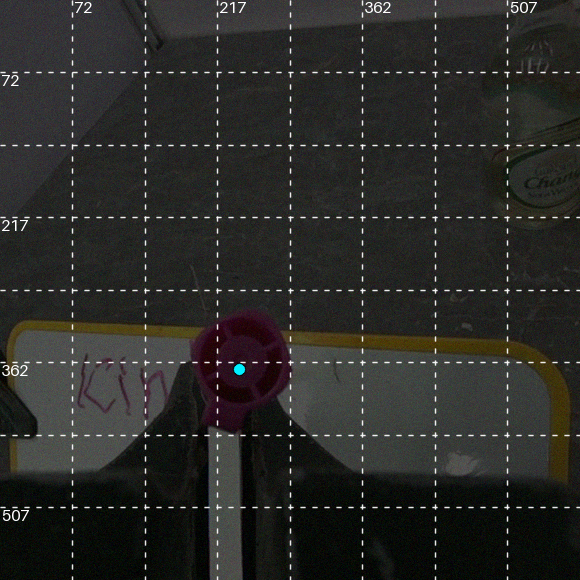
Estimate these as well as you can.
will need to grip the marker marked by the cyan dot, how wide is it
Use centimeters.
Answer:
1.6 cm
